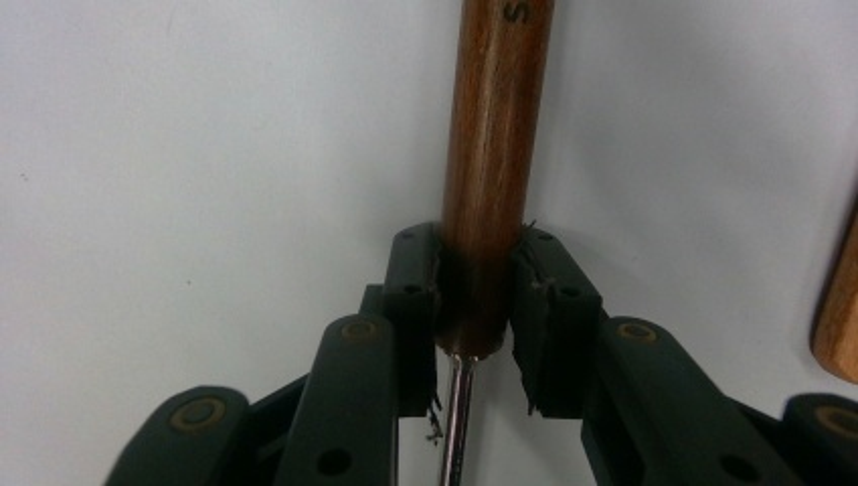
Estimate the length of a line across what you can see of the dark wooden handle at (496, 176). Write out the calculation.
Real size ≈ 1.5 cm
Edges: (447, 171), (527, 180)
Size in pixels = sqrt((527 - 447)^2 + (180 - 171)^2) = 81 px
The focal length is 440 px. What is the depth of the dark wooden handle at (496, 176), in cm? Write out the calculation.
Distance from the camera = focal length * real size / size in pixels = 440 * 1.5 / 81 = 8.1 cm
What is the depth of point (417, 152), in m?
0.103
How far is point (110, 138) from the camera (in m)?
0.102
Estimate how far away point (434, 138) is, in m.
0.102
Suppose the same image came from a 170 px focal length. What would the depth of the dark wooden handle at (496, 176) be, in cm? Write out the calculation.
Distance from the camera = focal length * real size / size in pixels = 170 * 1.5 / 81 = 3.1 cm
